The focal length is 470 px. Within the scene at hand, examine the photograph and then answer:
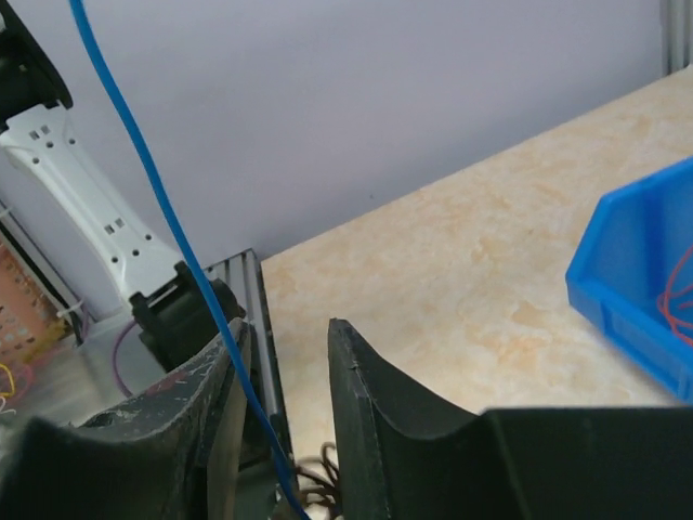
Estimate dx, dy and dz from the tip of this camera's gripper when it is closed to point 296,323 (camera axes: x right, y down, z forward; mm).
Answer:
(-43, 54, 406)

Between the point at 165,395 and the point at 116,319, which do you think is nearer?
the point at 165,395

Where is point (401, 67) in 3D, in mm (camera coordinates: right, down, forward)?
(77, -276, 683)

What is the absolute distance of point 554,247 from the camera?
0.506 metres

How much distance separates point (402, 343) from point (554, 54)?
1.758ft

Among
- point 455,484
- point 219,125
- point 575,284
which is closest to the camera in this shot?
point 455,484

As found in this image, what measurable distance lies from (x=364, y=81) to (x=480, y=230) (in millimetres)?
278

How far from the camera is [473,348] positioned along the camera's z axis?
0.431 meters

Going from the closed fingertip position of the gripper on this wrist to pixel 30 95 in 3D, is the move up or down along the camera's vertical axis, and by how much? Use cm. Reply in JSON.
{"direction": "up", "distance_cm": 16.5}

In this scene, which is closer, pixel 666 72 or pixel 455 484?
pixel 455 484

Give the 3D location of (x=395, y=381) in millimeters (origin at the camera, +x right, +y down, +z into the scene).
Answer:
(10, 24, 94)

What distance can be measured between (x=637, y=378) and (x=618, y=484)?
38.4 centimetres

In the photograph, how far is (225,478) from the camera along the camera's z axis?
94mm

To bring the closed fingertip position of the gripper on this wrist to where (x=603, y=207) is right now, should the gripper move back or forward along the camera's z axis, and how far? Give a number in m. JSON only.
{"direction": "forward", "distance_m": 0.209}

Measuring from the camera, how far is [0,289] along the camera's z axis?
0.645 metres

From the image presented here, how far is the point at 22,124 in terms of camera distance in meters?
0.375

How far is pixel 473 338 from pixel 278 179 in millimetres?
401

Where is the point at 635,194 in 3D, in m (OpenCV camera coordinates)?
(0.205, -0.047, 0.352)

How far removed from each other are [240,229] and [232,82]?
219 mm

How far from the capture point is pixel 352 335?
0.411 ft

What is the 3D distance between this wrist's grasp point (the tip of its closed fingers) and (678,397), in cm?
28.2

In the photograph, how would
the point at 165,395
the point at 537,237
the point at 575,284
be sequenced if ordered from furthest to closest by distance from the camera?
1. the point at 537,237
2. the point at 575,284
3. the point at 165,395

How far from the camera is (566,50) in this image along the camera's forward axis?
73.0 centimetres

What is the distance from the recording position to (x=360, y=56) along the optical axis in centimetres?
66.3

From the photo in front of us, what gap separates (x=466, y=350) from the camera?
433mm

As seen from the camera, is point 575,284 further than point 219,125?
No

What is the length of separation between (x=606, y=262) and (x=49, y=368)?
71.6cm
